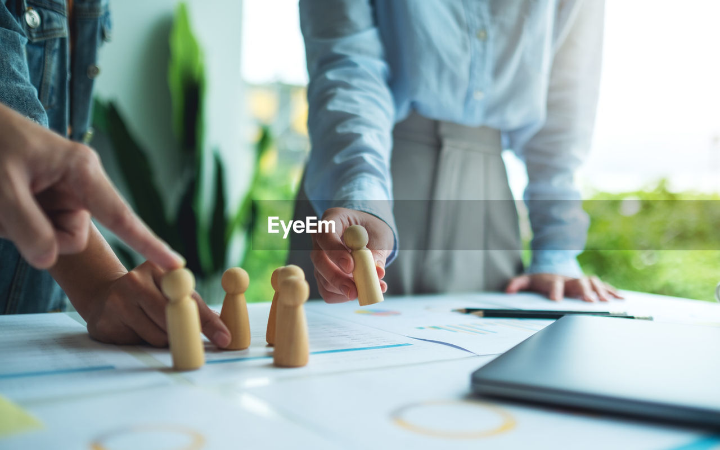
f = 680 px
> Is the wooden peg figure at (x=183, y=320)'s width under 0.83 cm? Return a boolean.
false
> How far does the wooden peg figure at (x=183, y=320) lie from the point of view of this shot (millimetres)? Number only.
391
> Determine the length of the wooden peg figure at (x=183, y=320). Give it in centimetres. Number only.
5.8
